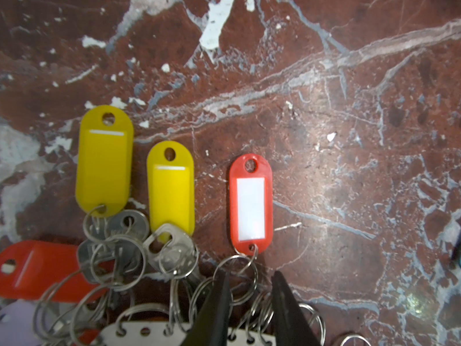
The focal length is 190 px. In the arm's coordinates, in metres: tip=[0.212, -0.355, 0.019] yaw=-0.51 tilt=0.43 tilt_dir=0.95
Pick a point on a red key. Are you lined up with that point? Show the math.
Red key: at (251, 186)
Going straight down, the gripper lands at: (248, 272)
Gap right in the image ≈ 0.001 m
Gap up in the image ≈ 0.044 m
Image right, in the arm's axes = (cos(yaw), sin(yaw)) = (cos(-0.51), sin(-0.51)) = (0.873, -0.488)
Image up, in the arm's axes = (-sin(yaw), cos(yaw)) = (0.488, 0.873)
Move = gap right · image right + gap up · image up = 0.001 · (0.873, -0.488) + 0.044 · (0.488, 0.873) = (0.022, 0.038) m
Target = tip + move = (0.212, -0.355) + (0.022, 0.038) = (0.234, -0.317) m
Distance to move = √(0.022² + 0.038²) = 0.044 m
Lined up (within 0.02 m)? 0.044 ≥ 0.02, so no
